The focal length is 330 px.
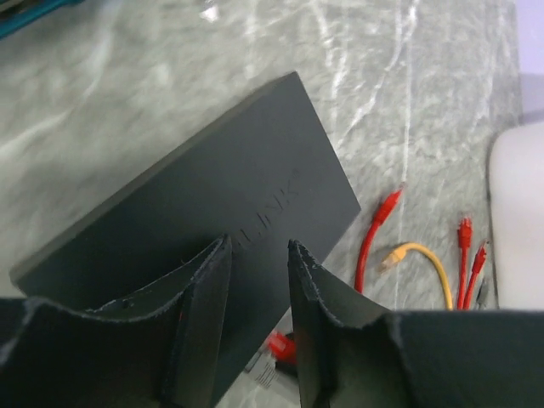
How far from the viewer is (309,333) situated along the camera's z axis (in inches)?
3.00

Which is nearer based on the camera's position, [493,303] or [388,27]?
[388,27]

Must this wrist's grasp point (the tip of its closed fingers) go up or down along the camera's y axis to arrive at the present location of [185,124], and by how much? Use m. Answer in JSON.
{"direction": "up", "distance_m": 0.059}

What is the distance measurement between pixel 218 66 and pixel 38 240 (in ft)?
0.393

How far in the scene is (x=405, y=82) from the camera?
12.09 inches

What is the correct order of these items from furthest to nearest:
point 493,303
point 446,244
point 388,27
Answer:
point 493,303, point 446,244, point 388,27

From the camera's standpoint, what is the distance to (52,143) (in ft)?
0.430

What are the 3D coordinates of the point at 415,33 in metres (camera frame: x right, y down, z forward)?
(0.140, -0.167, 0.318)

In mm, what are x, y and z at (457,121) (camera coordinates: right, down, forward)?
(218, -100, 386)

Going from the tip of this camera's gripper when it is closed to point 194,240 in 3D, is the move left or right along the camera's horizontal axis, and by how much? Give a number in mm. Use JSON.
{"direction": "left", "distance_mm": 28}

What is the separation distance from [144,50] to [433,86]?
0.303 metres

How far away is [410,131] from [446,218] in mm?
117

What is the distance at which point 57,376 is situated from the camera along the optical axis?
0.038m

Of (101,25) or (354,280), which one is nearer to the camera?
(101,25)

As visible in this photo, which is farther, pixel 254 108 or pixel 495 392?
pixel 254 108

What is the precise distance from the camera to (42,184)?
0.129 meters

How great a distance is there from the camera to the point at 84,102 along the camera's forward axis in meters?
0.138

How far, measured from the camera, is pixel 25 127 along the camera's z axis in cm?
12.5

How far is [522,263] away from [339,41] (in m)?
0.391

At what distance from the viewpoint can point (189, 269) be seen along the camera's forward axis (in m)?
0.103

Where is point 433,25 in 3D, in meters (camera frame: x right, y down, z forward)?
(0.169, -0.188, 0.343)

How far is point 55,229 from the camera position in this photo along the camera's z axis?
0.132m

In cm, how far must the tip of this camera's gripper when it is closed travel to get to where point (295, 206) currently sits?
4.5

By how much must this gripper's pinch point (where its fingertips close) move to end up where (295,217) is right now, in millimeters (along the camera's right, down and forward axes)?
(20, -12, 37)

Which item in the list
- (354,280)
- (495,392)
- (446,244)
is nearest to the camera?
(495,392)

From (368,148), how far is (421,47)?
5.65 inches

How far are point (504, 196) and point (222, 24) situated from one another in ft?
1.400
